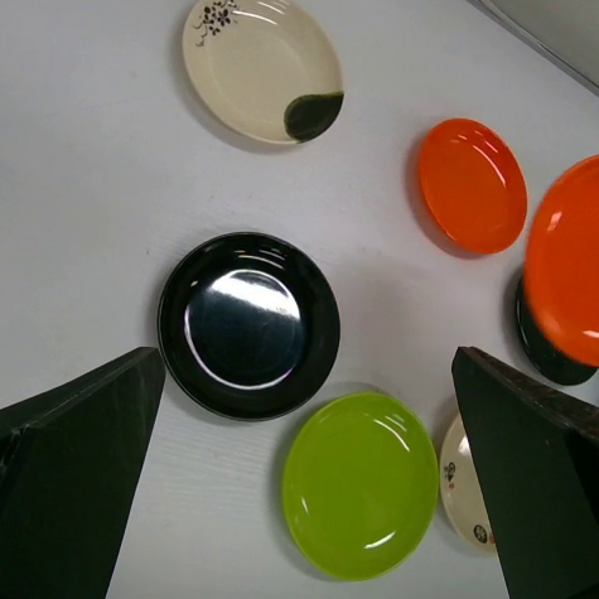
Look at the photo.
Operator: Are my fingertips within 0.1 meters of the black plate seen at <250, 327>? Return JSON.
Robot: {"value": false}
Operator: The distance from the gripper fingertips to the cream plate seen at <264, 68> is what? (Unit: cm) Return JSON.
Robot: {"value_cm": 37.4}
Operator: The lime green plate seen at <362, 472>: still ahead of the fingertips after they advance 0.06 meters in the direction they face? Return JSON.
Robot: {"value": true}
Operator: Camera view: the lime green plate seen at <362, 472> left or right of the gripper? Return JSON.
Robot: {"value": "right"}
